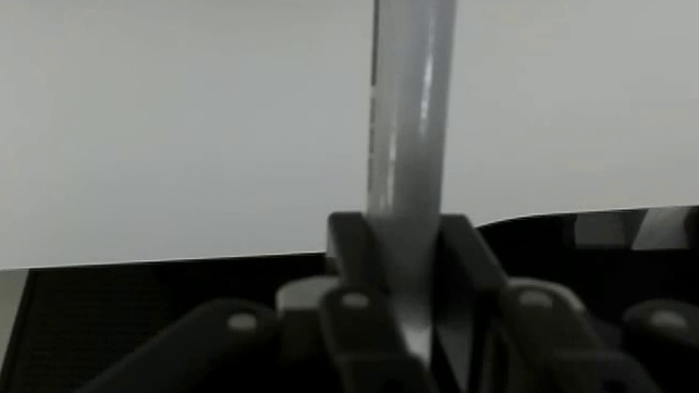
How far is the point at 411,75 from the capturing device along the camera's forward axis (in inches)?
5.91

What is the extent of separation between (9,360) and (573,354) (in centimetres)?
80.8

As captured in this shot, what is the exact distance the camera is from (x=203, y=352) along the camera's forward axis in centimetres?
11.2

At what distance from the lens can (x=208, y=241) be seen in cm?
53.9

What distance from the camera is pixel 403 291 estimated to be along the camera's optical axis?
0.526 feet

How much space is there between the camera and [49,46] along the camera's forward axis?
0.385 meters

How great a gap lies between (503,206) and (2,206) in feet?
1.056

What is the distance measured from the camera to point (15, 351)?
2.664ft

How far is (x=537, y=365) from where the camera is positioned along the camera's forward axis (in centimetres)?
11.6

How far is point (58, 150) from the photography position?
0.456 meters

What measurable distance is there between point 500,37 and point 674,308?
10.63 inches

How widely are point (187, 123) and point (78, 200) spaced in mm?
115

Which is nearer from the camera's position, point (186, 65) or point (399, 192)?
point (399, 192)

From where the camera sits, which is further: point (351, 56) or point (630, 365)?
point (351, 56)

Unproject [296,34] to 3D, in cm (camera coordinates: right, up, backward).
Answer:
(-2.6, 7.8, -38.1)

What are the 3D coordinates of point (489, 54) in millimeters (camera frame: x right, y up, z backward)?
(66, 68, -393)

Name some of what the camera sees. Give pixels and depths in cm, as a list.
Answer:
- pen (413, 71): 15.0 cm

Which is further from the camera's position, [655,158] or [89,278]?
[89,278]
